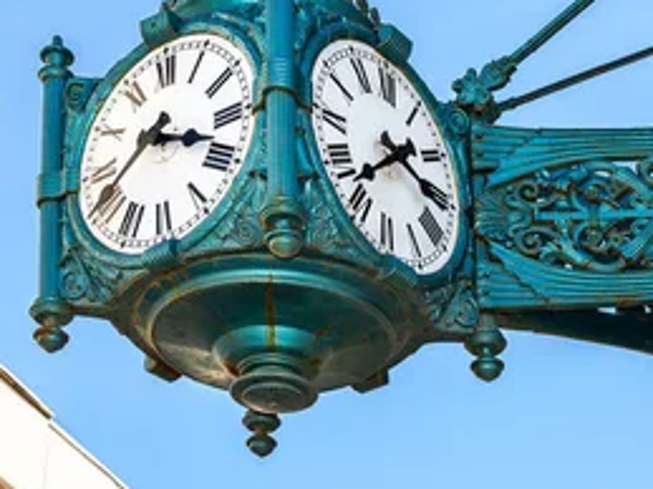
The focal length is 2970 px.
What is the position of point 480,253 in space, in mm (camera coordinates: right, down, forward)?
(489, 28, 9434)

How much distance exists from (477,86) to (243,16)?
2.90 feet

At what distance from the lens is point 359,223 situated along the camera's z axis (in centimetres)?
902

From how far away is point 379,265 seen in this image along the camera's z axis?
8.98 meters

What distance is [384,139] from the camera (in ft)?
30.4

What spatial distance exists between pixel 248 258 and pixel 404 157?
0.69 m

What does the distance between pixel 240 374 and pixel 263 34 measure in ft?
3.47

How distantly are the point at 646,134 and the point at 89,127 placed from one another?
5.90ft

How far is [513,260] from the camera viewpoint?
9402 millimetres

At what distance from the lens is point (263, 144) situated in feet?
29.6

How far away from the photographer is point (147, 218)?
913 centimetres

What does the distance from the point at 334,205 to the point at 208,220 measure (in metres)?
0.38

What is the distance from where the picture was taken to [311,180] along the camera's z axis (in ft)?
29.5

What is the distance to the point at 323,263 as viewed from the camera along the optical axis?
352 inches

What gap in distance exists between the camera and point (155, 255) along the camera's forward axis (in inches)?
354

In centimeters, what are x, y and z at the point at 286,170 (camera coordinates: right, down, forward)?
(-12, -22, 890)

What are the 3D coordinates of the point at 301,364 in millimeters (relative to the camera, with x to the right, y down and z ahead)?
(-77, 368, 9149)

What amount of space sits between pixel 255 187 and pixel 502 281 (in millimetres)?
928
